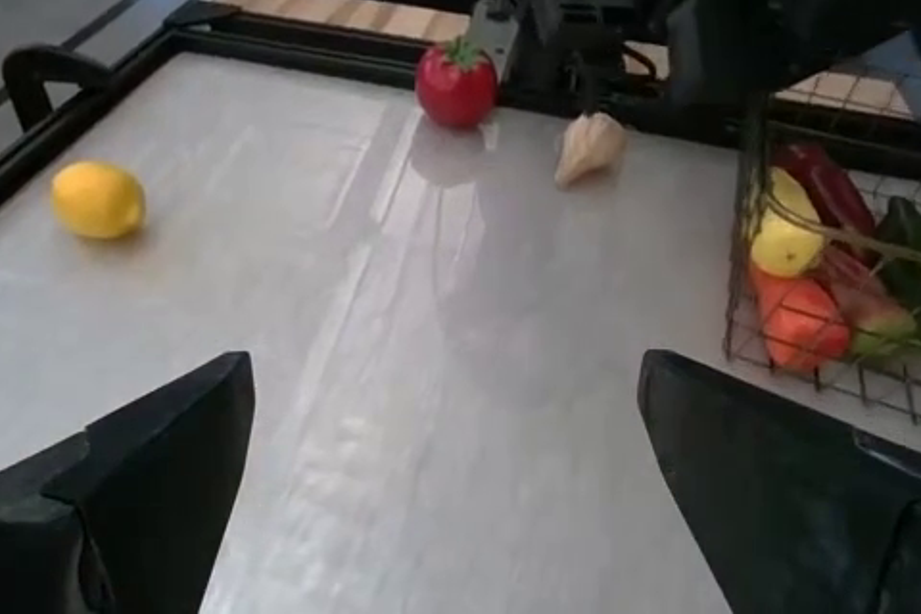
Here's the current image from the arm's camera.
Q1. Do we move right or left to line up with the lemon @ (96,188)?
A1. Easy: left.

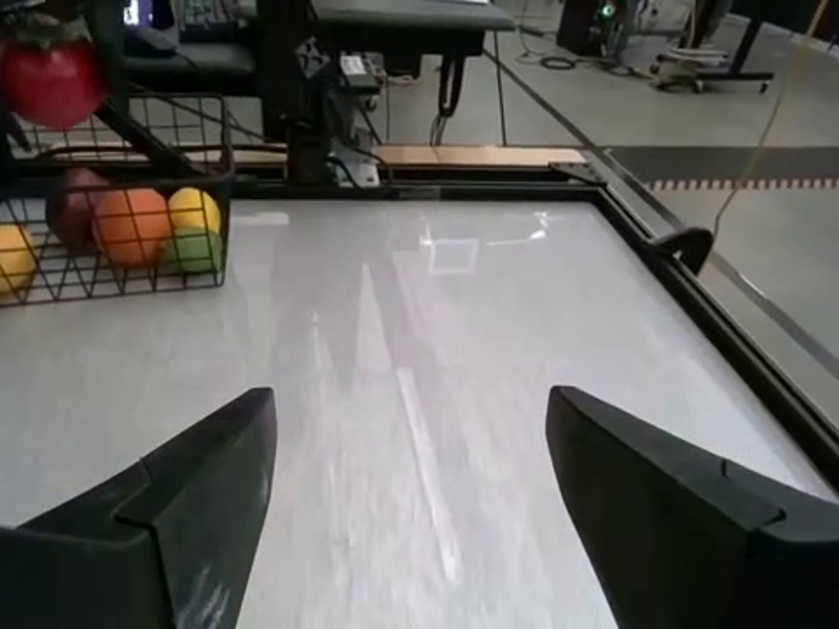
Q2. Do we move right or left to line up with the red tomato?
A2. Easy: left.

